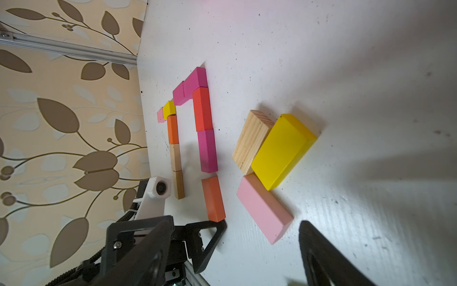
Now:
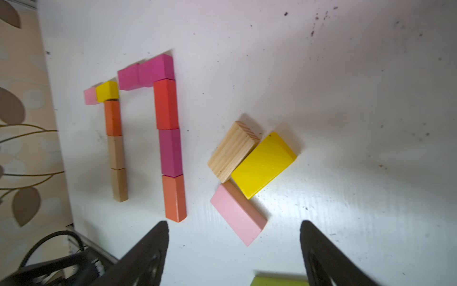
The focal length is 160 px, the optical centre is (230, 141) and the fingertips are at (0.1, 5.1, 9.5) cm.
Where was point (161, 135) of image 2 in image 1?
[199, 136]
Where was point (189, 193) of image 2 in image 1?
[224, 189]
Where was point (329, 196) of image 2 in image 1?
[363, 185]
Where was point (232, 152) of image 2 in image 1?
[250, 142]
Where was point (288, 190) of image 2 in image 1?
[312, 180]
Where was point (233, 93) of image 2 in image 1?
[249, 84]
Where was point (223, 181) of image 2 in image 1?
[245, 173]
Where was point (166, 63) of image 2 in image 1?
[199, 74]
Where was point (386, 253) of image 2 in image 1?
out of view
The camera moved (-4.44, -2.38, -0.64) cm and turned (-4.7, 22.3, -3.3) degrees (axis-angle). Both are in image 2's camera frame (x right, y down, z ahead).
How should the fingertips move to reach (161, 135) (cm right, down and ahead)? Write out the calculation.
Same point in image 1: (199, 136)
Lens distortion: small
Corrected for the turn = (199, 136) rotated by (4.7, -22.3, 3.3) degrees = (125, 116)
Disparity in x = 125 − 161 = -36 px
Pixels from centre = 125 − 230 = -105 px
Depth = (focal length × move right − pixels from centre × move ahead) / disparity = (160 × (-4.44) − (-105) × (-0.64)) / (-36) = (-710.4 − 67.2) / (-36) = -777.6 / (-36) = 21.6 cm
Right of the camera = (x − centre x) × depth / focal length = (161 − 230) × 21.6 / 160 = -9.3 cm
Down from the camera = (y − centre y) × depth / focal length = (135 − 141) × 21.6 / 160 = -0.8 cm
From the fingertips = (right, down, depth) − fingertips = (-9.3, -0.8, 21.6) − (0.1, 5.1, 9.5) = (-9.4, -5.9, 12.1) cm
Between the fingers? no
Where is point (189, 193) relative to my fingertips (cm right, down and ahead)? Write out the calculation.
Same point in image 1: (224, 189)
Lens distortion: small
Corrected for the turn = (224, 189) rotated by (4.7, -22.3, 3.3) degrees = (155, 177)
Disparity in x = 155 − 189 = -34 px
Pixels from centre = 155 − 230 = -75 px
Depth = (focal length × move right − pixels from centre × move ahead) / disparity = (160 × (-4.44) − (-75) × (-0.64)) / (-34) = (-710.4 − 48) / (-34) = -758.4 / (-34) = 22.3 cm
Right of the camera ≈ -5.7 cm
Down from the camera ≈ 6.8 cm
From the fingertips = (right, down, depth) − fingertips = (-5.7, 6.8, 22.3) − (0.1, 5.1, 9.5) = (-5.8, 1.7, 12.8) cm
Between the fingers? no
